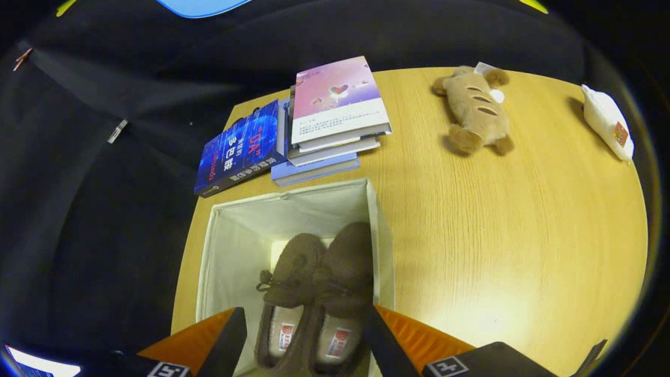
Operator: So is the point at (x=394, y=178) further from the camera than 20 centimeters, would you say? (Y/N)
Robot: Y
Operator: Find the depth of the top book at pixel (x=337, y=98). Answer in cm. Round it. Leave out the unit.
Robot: 41
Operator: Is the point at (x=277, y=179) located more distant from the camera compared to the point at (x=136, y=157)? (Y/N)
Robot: N
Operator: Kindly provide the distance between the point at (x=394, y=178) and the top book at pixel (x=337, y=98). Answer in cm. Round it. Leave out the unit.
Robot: 19
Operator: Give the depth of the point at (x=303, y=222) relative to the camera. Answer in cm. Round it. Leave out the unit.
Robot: 31
